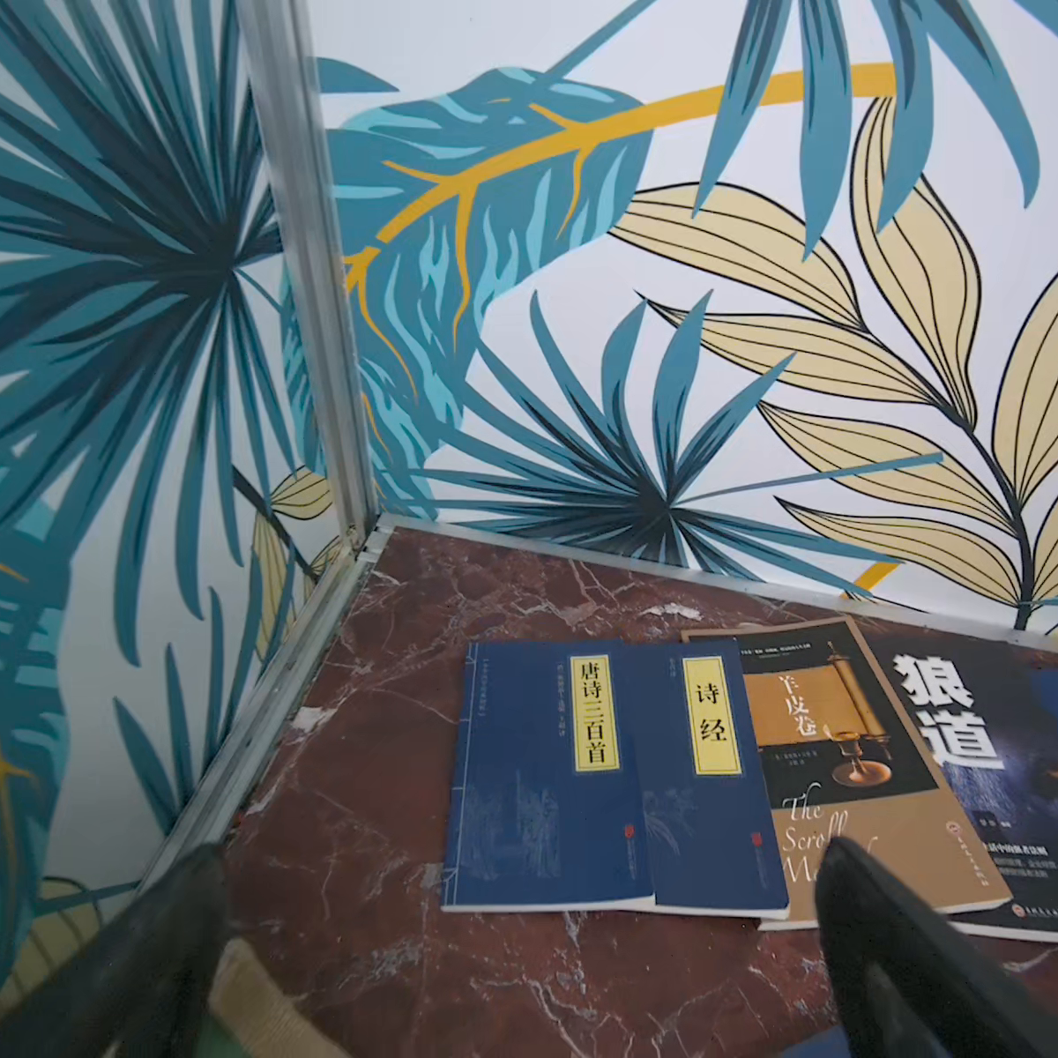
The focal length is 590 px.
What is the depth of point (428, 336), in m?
0.512
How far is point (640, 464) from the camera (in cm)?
54.6
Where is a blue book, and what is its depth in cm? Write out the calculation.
Location: (713, 857)
Edge pixels: (642, 794), (762, 773)
Size in pixels = √((762 - 642)² + (794 - 773)²) = 122 px
Physical size ≈ 8.3 cm
Distance = focal length · physical size / size in pixels = 590 · 8.3 / 122 = 40.1 cm
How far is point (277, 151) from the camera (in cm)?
42.0
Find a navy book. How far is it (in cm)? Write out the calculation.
Location: (543, 824)
Edge pixels: (543, 642), (547, 909)
Size in pixels = √((547 - 543)² + (909 - 642)²) = 267 px
Physical size ≈ 18.0 cm
Distance = focal length · physical size / size in pixels = 590 · 18.0 / 267 = 39.8 cm
